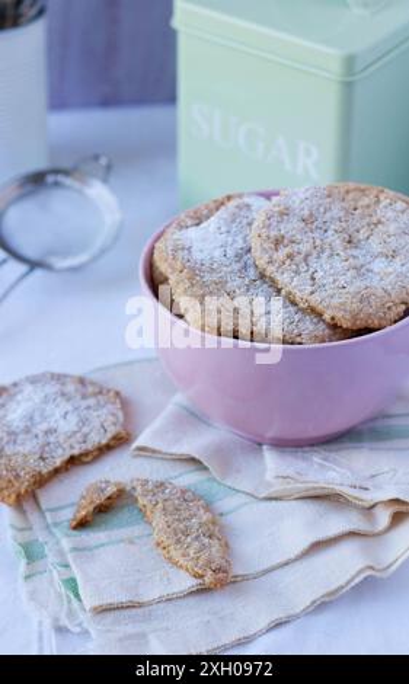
The width of the oatmeal cookie at 229,277 is 8.3 cm.
The broken cookie piece at 185,530 lies at roughly 74.9 cm from the camera.
In reality, the broken cookie piece at 185,530 is 2.7 cm wide.
The real-world distance between the broken cookie piece at 185,530 and the oatmeal cookie at 229,277 is approximately 11.4 cm.
